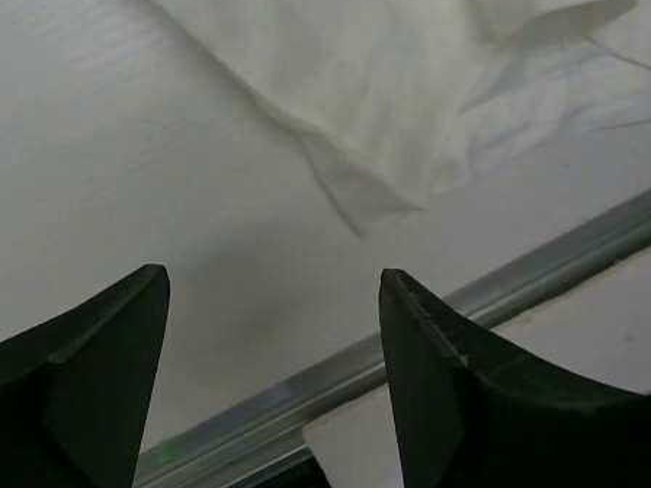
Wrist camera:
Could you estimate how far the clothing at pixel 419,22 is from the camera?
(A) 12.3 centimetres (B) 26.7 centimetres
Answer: B
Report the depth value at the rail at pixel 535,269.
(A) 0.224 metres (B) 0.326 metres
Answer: B
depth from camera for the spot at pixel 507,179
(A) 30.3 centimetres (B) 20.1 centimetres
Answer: A
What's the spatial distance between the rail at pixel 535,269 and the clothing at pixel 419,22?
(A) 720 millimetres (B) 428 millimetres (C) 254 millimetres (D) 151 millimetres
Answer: D
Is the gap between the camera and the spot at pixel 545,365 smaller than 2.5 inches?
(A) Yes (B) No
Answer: B
